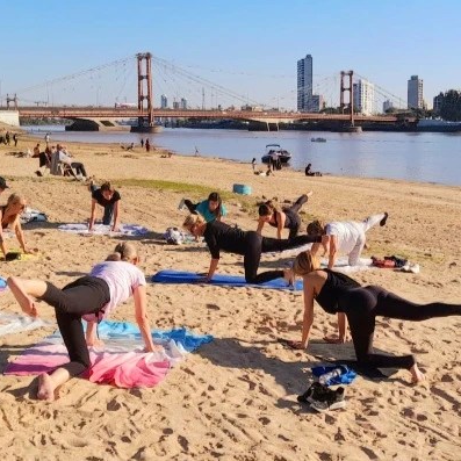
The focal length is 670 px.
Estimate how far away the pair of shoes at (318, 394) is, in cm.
493.4
